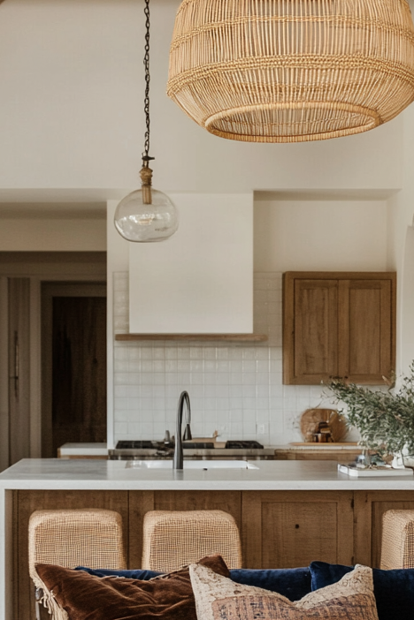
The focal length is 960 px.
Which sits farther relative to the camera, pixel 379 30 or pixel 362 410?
pixel 362 410

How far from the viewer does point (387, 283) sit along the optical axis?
720cm

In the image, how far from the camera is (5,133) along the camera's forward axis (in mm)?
6869

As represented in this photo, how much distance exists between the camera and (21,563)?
4.25 metres

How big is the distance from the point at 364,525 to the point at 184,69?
2430 millimetres

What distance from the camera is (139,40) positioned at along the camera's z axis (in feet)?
22.8

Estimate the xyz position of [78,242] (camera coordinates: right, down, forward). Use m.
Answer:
(-1.11, -0.58, 8.43)

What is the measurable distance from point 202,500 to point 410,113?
380 centimetres

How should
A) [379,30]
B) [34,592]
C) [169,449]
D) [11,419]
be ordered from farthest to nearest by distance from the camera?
[11,419]
[169,449]
[34,592]
[379,30]

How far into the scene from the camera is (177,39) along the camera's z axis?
8.83 feet

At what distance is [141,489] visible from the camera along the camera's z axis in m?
4.22

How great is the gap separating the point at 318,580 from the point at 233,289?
426cm

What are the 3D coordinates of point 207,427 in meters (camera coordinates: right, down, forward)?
(0.00, 0.91, 7.34)

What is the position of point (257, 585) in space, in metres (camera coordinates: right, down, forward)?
(0.15, 0.83, 2.83)

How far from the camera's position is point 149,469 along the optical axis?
4.60 m

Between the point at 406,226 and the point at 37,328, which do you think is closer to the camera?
the point at 406,226

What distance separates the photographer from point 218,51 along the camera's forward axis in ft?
8.42

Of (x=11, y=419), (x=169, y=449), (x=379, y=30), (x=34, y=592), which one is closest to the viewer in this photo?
(x=379, y=30)

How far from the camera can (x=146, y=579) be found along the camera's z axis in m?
2.81

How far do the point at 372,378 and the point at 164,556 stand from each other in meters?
3.58

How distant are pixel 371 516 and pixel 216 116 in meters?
2.27

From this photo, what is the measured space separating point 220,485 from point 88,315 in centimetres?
734

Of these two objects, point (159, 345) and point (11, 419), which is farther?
point (11, 419)
